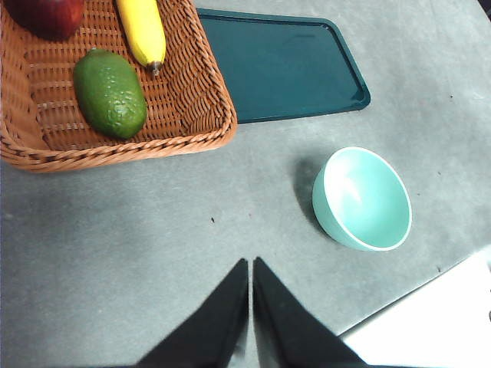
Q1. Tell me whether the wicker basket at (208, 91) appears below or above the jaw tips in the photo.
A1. Above.

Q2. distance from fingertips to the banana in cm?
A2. Roughly 30.6 cm.

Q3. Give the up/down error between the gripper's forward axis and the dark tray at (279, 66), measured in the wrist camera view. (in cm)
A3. 5.6 cm up.

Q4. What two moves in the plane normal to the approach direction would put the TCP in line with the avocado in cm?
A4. 11.6 cm to the left; 4.1 cm up.

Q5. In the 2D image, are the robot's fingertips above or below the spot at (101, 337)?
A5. Above.

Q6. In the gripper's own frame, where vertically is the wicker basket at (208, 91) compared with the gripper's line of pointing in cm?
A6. 3.7 cm up.

